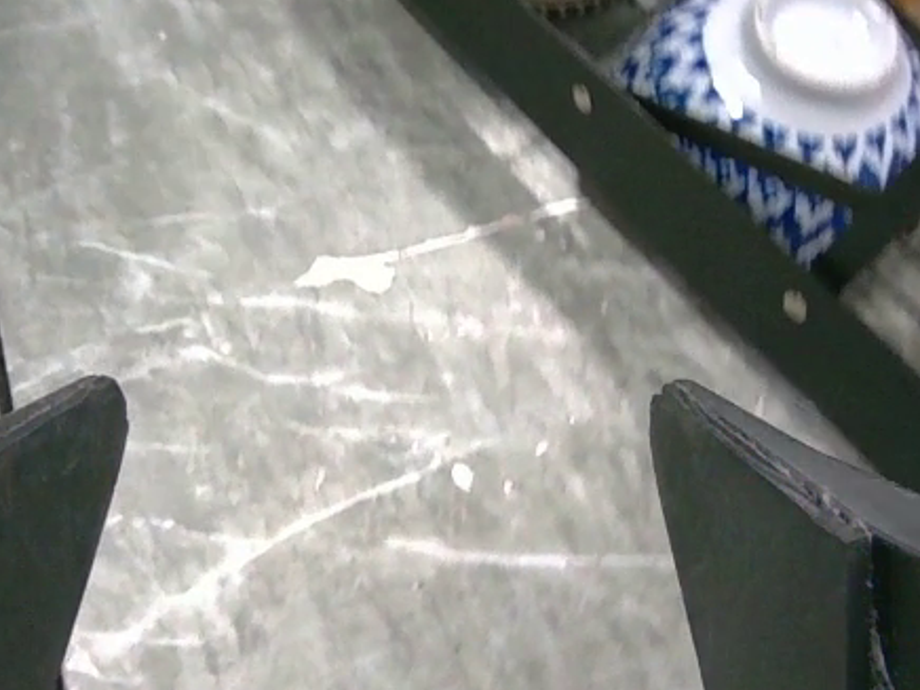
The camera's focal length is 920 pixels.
Question: how far left-right is the blue-patterned bowl @ 775,55 relative to the hand
Answer: Looks like 11.6cm to the right.

Question: Sideways, where's the rack @ 842,319 compared to the fingertips?
Answer: Roughly 12.8cm to the right.

Question: gripper pushed 4.5cm where it points... still short of the rack @ 842,319?
Answer: yep

